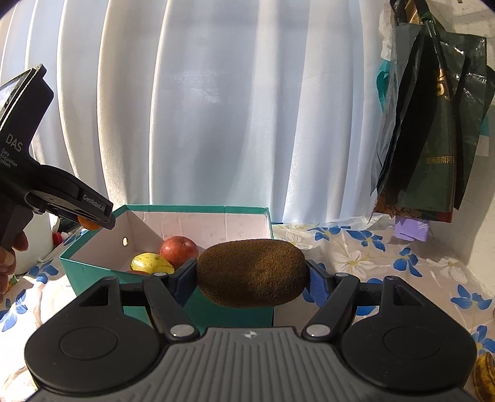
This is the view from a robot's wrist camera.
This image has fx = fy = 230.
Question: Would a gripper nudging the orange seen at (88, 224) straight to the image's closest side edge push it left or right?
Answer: Left.

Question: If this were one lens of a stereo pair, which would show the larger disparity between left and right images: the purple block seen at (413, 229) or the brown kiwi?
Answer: The brown kiwi.

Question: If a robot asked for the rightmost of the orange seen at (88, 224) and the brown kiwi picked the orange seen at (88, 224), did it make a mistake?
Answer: Yes.

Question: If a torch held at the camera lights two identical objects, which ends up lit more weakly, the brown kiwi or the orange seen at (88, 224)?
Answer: The orange.

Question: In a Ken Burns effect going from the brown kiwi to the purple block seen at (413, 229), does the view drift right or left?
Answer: Right.

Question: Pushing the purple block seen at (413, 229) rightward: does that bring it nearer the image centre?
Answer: No.

